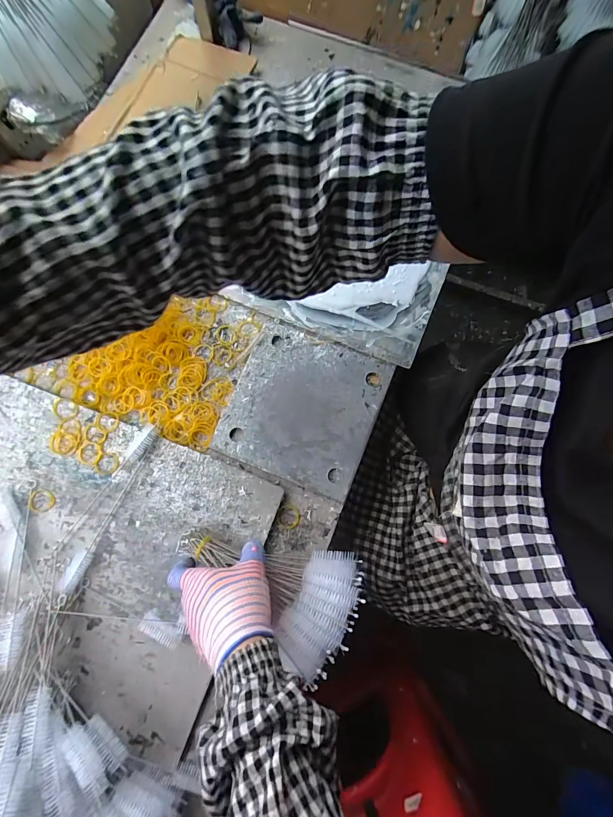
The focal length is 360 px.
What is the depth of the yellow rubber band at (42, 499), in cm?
45.6
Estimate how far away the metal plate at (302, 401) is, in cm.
49.0
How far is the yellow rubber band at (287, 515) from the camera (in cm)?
46.8
